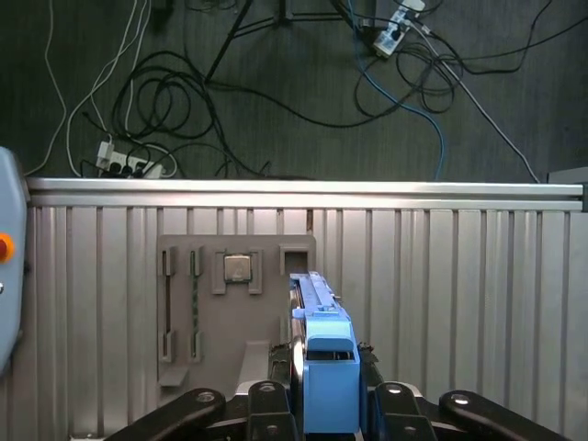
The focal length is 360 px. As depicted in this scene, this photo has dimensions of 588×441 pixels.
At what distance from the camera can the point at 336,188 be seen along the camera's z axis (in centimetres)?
48.3

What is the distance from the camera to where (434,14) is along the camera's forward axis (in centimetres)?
129.7

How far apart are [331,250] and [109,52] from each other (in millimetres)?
1252

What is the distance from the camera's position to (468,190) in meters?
0.489

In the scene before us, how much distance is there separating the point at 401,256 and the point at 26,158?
1395 mm

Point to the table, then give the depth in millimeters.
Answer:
[459, 294], 492 millimeters

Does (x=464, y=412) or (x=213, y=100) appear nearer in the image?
(x=464, y=412)

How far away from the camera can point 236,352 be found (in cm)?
47.6

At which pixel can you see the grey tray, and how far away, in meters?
(234, 313), 0.474 meters

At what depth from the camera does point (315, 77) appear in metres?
1.293

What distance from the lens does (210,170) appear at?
51.13 inches

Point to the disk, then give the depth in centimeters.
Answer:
(326, 363), 13.3 centimeters

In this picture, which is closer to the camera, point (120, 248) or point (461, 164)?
point (120, 248)

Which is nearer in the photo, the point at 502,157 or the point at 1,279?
the point at 1,279

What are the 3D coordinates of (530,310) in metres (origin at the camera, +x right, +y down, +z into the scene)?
(0.327, 0.119, 0.496)

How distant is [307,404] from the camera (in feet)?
0.427

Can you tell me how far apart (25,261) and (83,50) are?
1.135 metres

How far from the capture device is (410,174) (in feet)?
4.319

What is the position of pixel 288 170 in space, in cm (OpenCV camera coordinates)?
(-1.8, -19.5, 130.2)

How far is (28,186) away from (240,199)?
275mm
